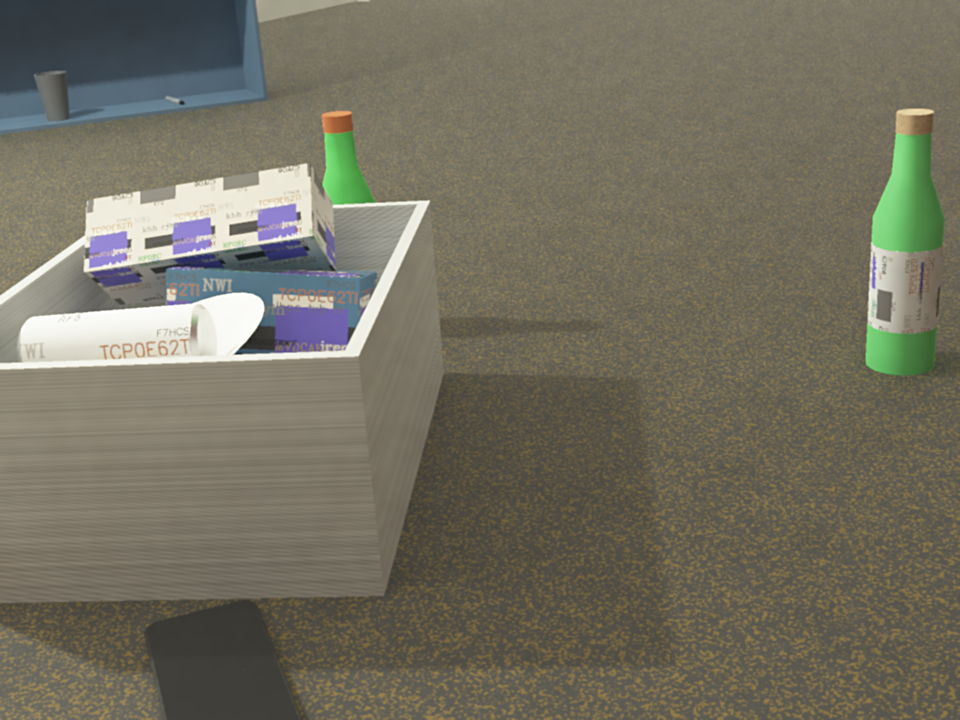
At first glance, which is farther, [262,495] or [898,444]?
[898,444]

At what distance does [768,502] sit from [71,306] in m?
0.588

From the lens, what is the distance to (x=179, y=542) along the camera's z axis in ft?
2.632

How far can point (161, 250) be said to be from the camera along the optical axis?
3.324ft

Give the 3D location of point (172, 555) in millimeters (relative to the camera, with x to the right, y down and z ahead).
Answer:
(-204, 129, 806)

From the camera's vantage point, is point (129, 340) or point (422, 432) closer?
point (129, 340)

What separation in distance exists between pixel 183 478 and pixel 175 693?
14.2cm

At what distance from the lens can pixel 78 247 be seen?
1.041 meters

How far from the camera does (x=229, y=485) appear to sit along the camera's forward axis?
784mm

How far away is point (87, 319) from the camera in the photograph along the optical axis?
87.9cm

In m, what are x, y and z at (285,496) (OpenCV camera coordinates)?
(-0.125, 0.088, 0.784)

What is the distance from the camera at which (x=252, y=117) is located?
2716 millimetres

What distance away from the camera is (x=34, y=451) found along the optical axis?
78.5 cm

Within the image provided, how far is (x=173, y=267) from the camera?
1025 mm

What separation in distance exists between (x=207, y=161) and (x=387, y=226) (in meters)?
1.247

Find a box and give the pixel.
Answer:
(209, 230)

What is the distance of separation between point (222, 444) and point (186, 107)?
2.256 m
